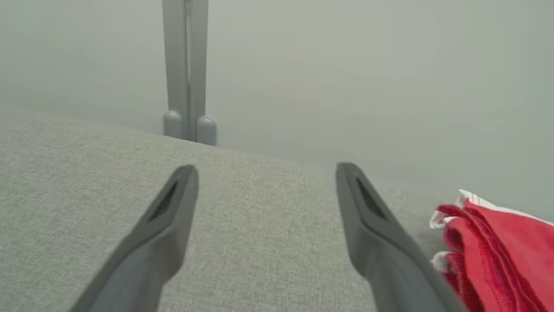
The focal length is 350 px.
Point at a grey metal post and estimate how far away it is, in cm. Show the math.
Position in the image: (186, 22)
Edge pixels: (163, 20), (207, 19)
Span in the image = √((207 − 163)² + (20 − 19)²) = 44 px
True span ≈ 7.9 cm
Depth = focal length × true span / span in the image = 350 × 7.9 / 44 = 62.8 cm
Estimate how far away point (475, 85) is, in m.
0.551
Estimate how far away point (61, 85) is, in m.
0.713
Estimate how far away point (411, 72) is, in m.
0.560
